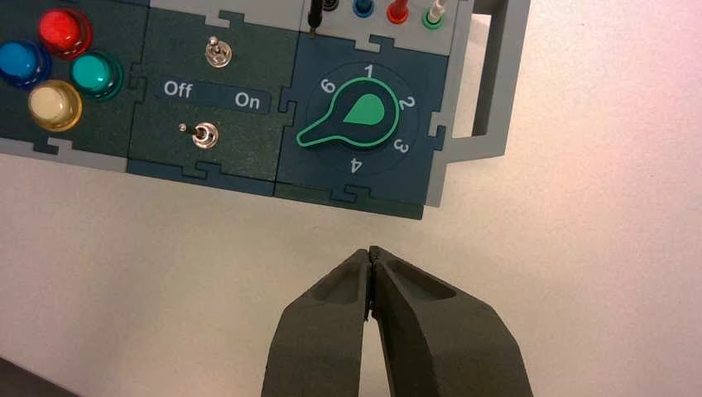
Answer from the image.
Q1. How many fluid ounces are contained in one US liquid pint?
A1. One US liquid pint contains 16 US fluid ounces.

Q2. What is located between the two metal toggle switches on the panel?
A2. The "Off" and "On" label

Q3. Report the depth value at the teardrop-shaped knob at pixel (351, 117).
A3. 210 mm

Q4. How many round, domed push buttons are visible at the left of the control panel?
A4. Four buttons

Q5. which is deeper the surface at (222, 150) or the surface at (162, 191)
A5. the surface at (162, 191)

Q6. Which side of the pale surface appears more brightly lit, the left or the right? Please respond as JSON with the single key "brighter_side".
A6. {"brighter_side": "right"}

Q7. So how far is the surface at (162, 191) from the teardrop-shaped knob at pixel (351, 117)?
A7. 206 mm

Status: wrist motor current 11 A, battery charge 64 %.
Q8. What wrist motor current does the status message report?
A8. 11 A

